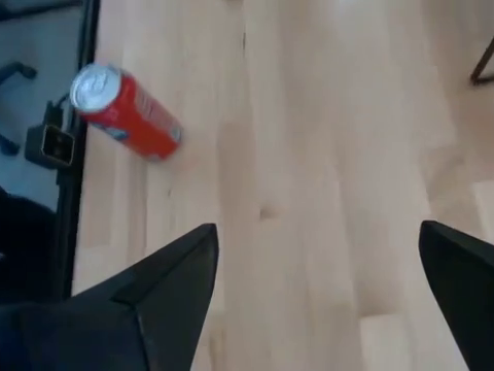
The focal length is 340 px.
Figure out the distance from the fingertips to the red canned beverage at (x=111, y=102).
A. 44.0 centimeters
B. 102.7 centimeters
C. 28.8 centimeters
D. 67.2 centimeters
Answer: C.
